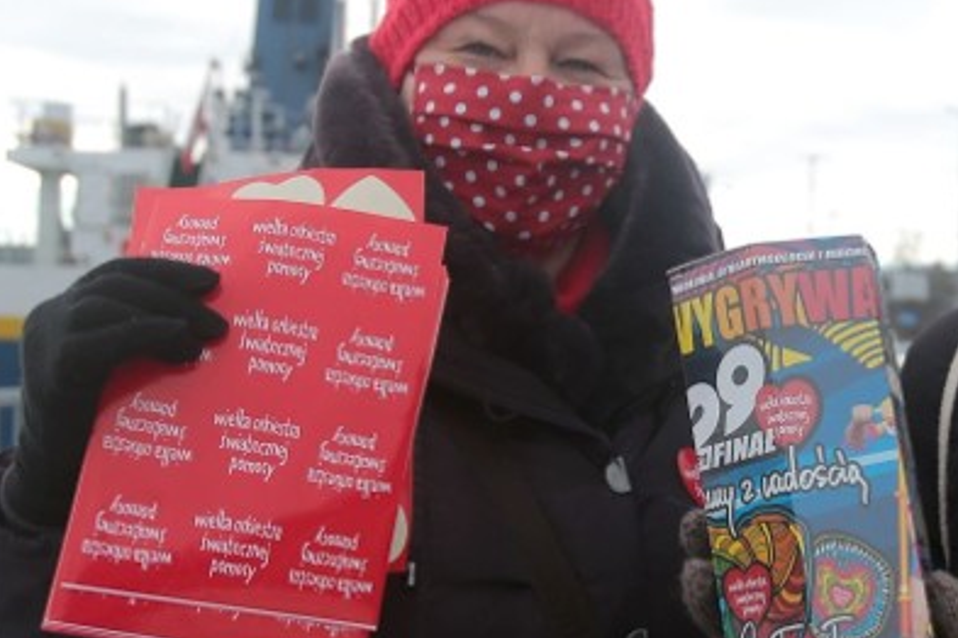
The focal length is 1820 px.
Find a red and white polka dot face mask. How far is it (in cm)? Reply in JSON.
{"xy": [522, 149], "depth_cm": 119.6}
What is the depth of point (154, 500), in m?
0.965
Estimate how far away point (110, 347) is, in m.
0.956
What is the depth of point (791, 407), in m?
0.923
